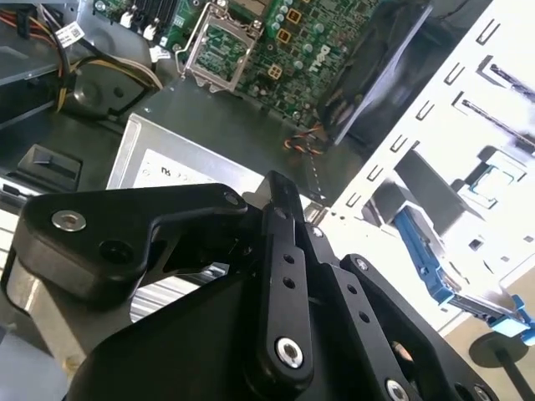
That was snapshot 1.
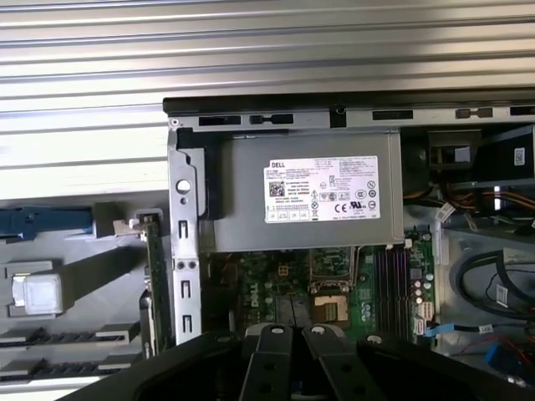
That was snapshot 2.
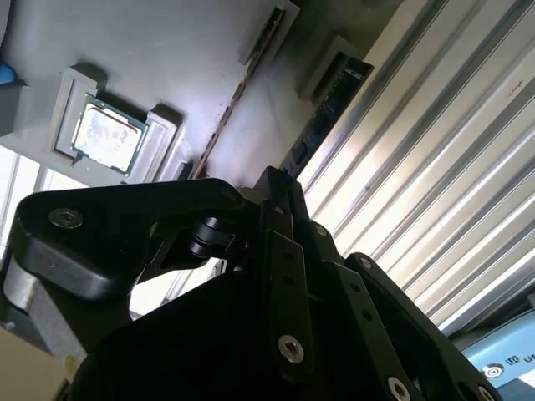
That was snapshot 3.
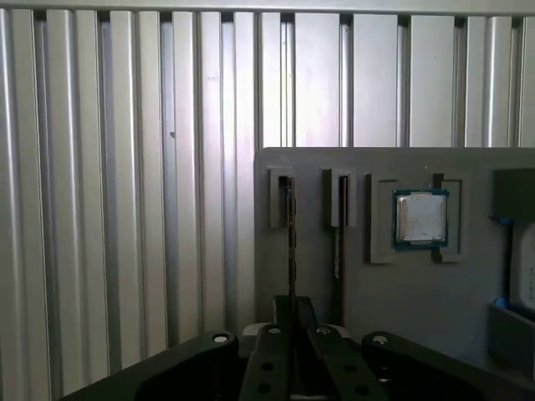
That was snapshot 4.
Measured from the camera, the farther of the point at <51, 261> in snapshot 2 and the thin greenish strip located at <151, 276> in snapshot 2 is the point at <51, 261> in snapshot 2.
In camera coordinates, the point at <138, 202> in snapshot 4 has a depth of 8.6 inches.
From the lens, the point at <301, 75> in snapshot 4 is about 8.6 inches away.
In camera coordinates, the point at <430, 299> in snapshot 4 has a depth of 8.7 inches.
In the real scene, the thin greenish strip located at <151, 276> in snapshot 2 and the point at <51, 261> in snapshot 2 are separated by 5.9 inches, point to point.
